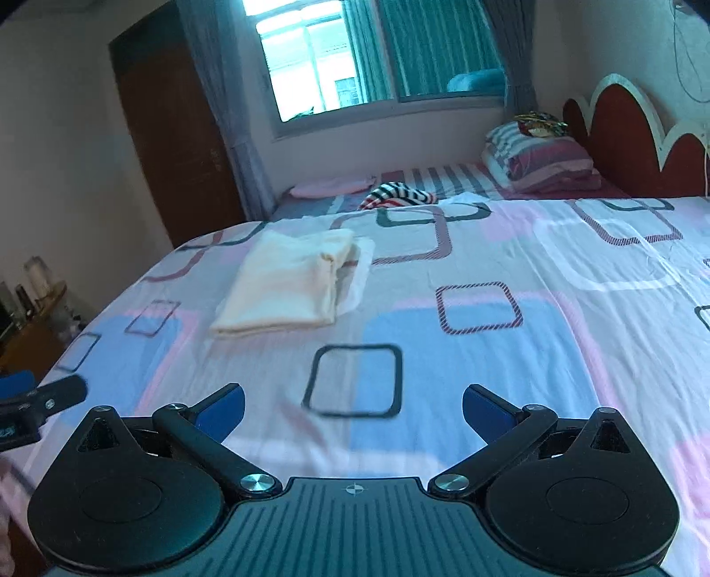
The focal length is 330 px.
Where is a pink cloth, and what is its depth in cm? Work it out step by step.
Location: (319, 189)
Endpoints: (289, 193), (374, 182)
Size in the image = √((374 − 289)² + (193 − 182)²) = 86 px
True size ≈ 51.4 cm
Distance = focal length × true size / size in the image = 330 × 51.4 / 86 = 197.2 cm
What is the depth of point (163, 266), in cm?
68.0
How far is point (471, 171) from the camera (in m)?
1.785
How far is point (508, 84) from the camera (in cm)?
157.2
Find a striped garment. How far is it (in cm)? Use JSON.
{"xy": [521, 155], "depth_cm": 134.1}
